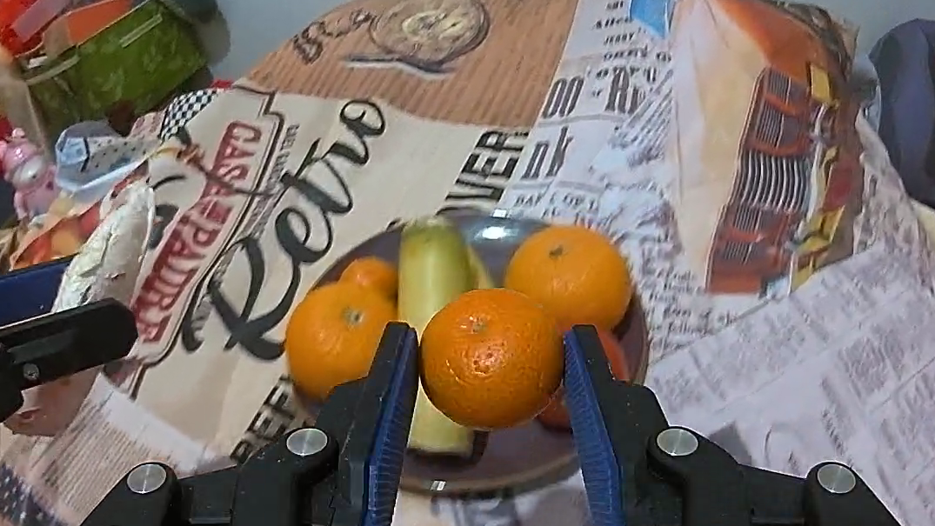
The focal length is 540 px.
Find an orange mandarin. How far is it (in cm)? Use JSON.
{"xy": [493, 357], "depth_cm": 11.1}
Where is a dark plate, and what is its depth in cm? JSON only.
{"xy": [528, 475], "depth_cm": 21.1}
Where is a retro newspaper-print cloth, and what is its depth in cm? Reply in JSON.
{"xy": [806, 314], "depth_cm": 26.2}
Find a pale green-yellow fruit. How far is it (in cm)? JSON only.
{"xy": [434, 275], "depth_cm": 25.4}
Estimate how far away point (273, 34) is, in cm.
148.2
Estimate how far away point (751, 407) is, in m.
0.230
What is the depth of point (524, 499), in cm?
21.9
